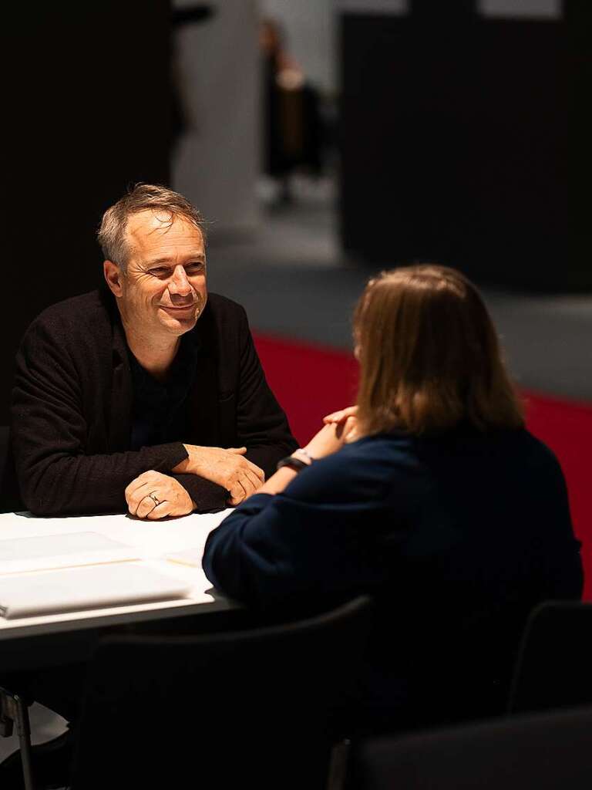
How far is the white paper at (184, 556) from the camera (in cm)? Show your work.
Edge pixels: (165, 557), (202, 557)
Physical size ≈ 6.7 cm
Size in pixels = 202 − 165 = 37 px
Focal length ≈ 1510 px
Distance from the camera = focal length × physical size ÷ size in pixels = 1510 × 6.7 ÷ 37 = 273.4 cm
